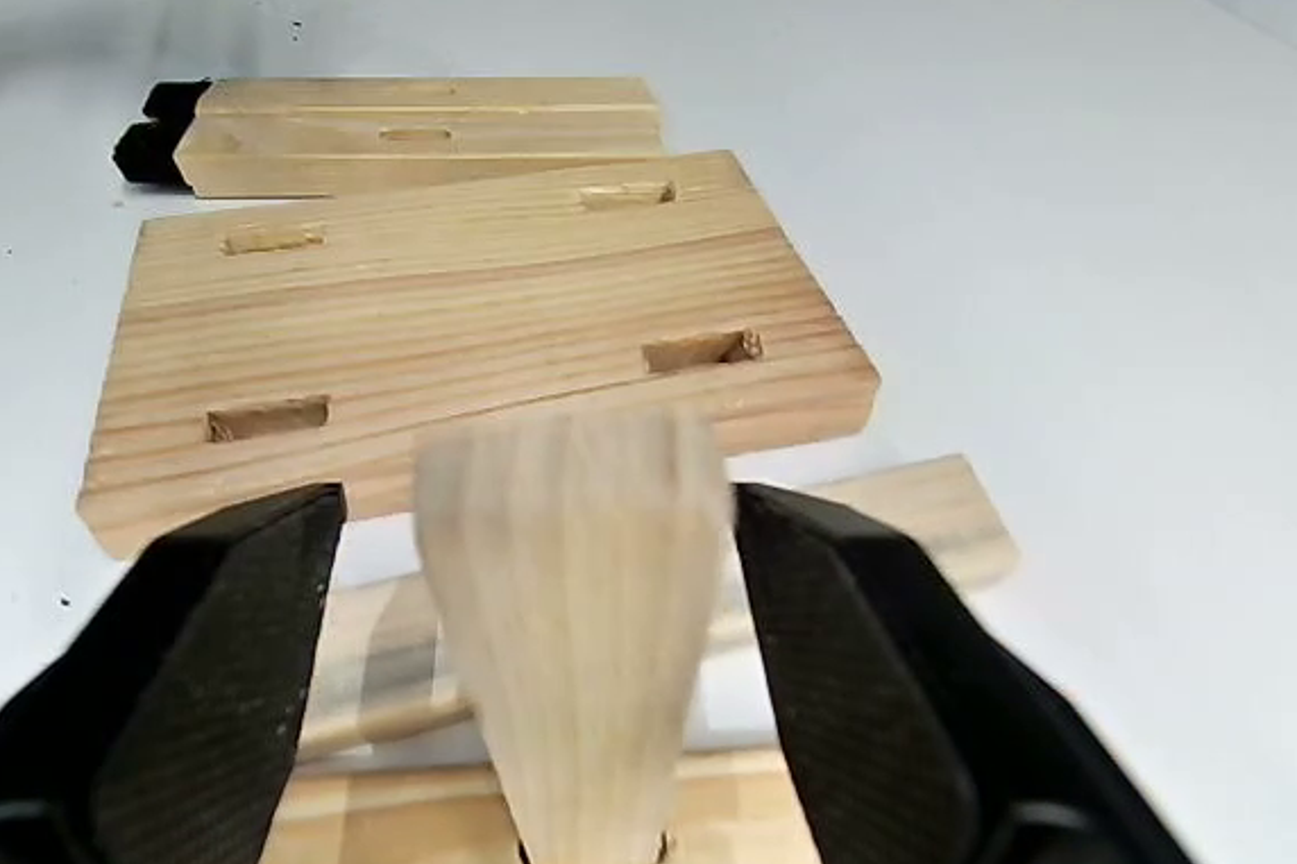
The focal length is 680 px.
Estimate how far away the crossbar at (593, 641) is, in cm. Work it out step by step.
Physical size: about 3.4 cm
Edges: (445, 644), (706, 639)
Apparent size = sqrt((706 - 445)^2 + (644 - 639)^2) = 261 px
Distance from the camera = focal length * physical size / apparent size = 680 * 3.4 / 261 = 8.9 cm
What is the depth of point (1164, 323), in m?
0.256
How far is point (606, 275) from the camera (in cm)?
23.8
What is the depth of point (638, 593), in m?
0.084
